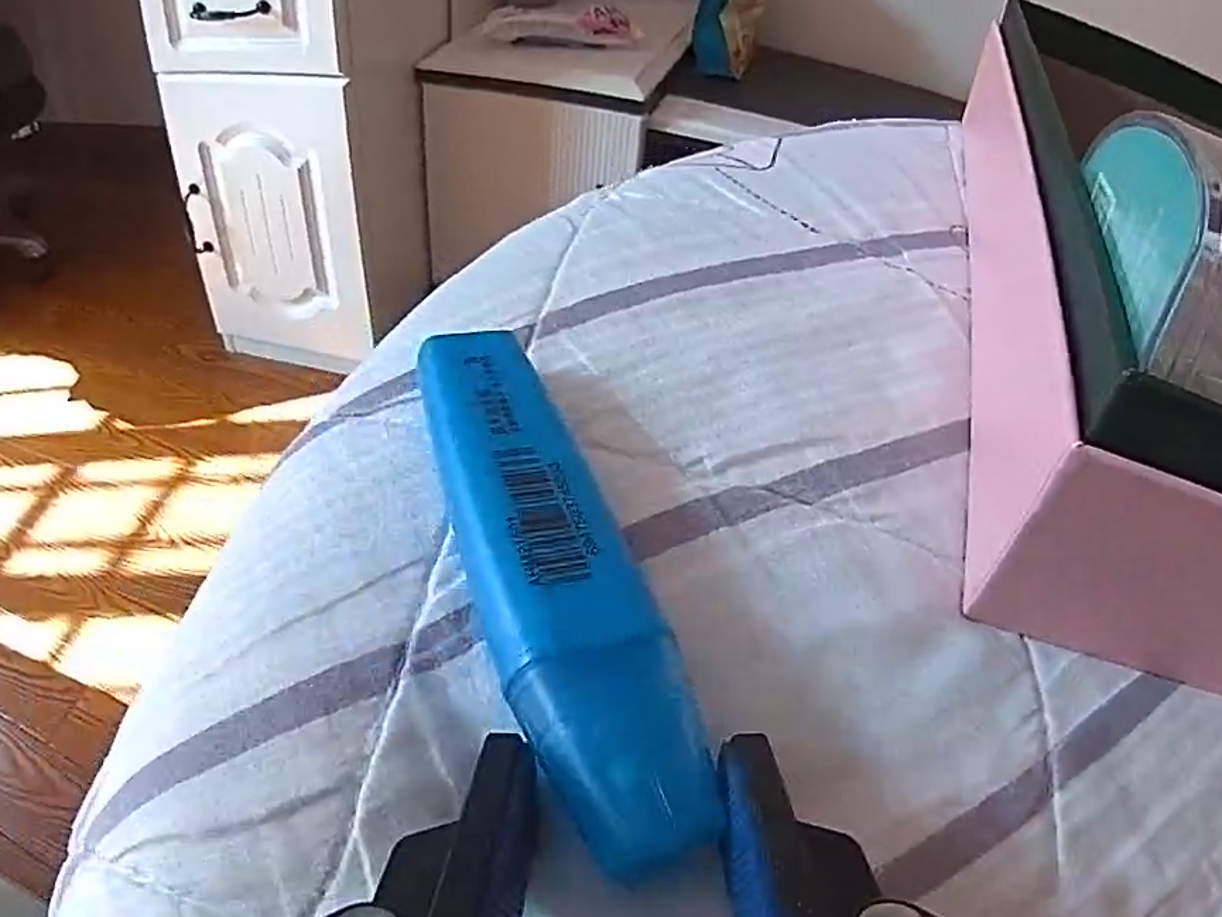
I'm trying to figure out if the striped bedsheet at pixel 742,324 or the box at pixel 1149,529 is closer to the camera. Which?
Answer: The box sits closer.
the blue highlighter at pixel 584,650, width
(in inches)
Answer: 1.0 inches wide.
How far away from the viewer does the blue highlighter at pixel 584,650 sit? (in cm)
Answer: Estimated at 11.7 centimeters.
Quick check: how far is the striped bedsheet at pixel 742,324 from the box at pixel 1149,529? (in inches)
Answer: Around 3.9 inches.
